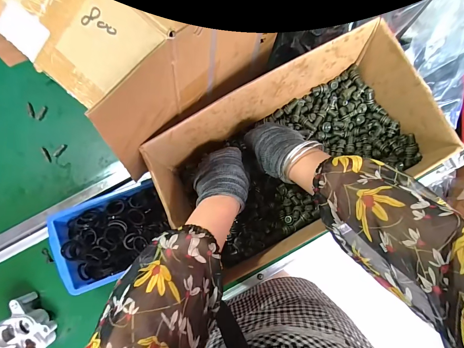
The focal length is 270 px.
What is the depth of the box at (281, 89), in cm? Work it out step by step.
Edges: (168, 222), (421, 77)
Actual span ≈ 45.4 cm
Span in pixels = sqrt((421 - 168)^2 + (222 - 77)^2) = 292 px
Distance = focal length * actual span / span in pixels = 270 * 45.4 / 292 = 42.0 cm
